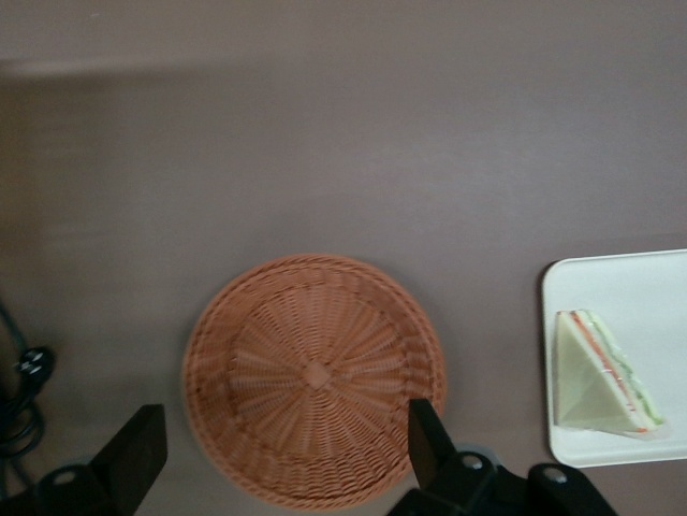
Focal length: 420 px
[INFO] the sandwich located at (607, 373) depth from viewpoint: 45.1 cm
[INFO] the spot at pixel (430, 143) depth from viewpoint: 50.5 cm
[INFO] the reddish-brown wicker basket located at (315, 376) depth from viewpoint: 50.6 cm
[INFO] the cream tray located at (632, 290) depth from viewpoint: 51.6 cm
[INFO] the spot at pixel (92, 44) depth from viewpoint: 49.5 cm
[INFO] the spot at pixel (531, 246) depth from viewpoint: 51.4 cm
